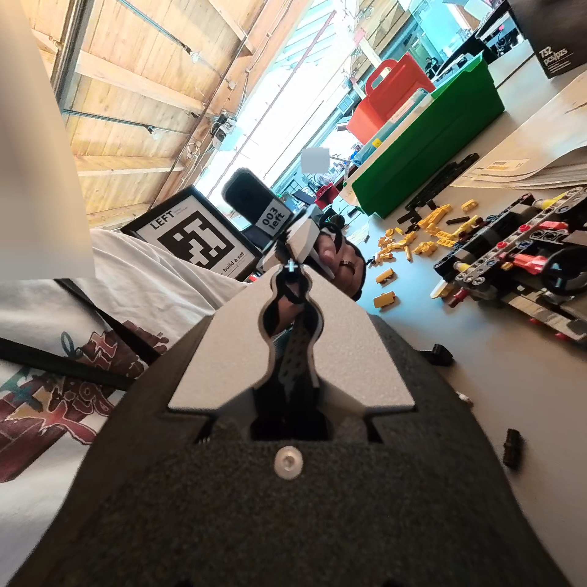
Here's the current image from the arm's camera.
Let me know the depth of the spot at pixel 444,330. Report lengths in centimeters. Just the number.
19.4
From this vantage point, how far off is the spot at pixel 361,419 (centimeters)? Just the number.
6.2
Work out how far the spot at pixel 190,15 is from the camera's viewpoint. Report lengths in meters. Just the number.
3.105
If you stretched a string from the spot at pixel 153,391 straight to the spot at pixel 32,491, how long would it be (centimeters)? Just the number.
18.7
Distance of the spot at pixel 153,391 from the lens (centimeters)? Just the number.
6.8
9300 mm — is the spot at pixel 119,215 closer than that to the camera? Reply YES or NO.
YES
